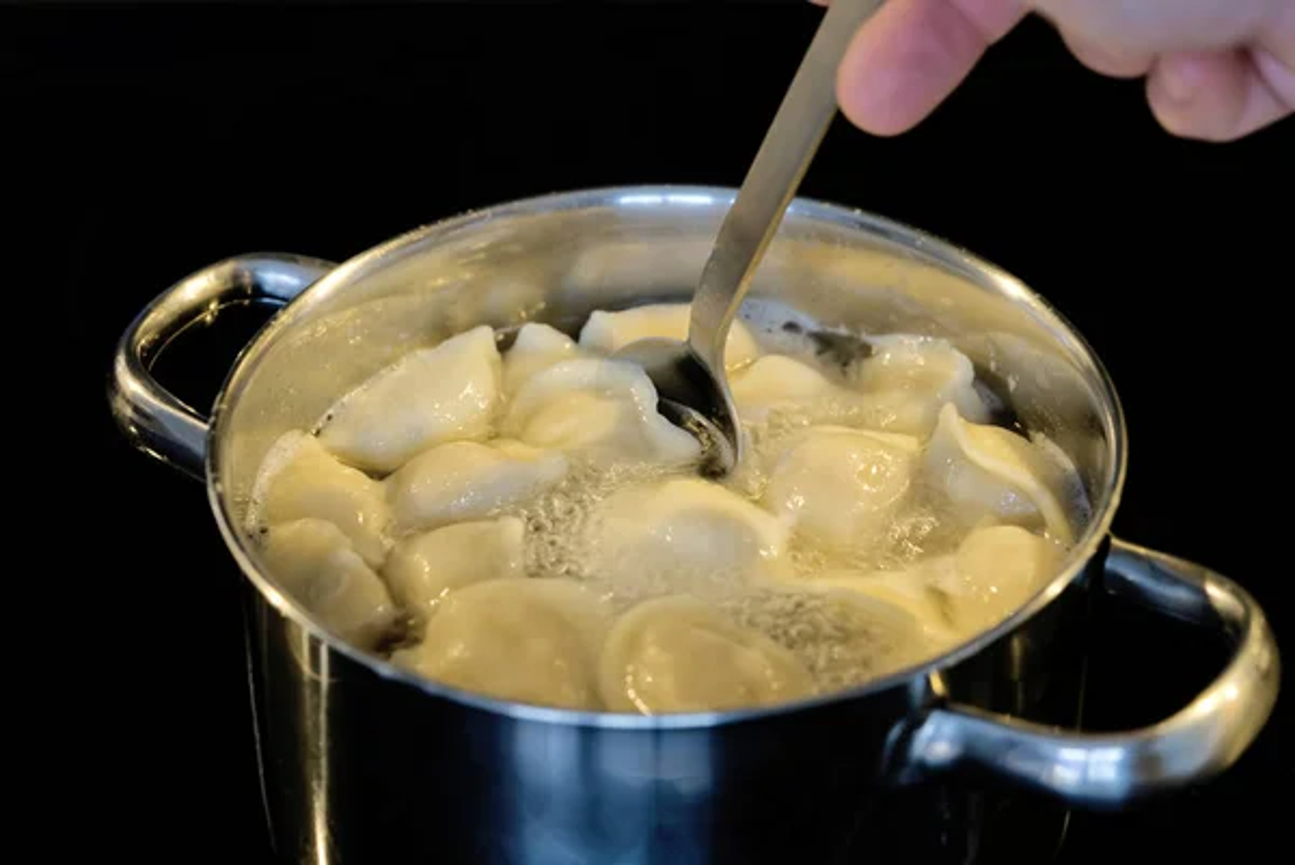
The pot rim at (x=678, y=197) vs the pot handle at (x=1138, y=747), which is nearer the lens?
the pot handle
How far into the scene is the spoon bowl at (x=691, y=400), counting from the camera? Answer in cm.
53.9 centimeters
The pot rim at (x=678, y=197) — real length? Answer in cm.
21.9 centimeters
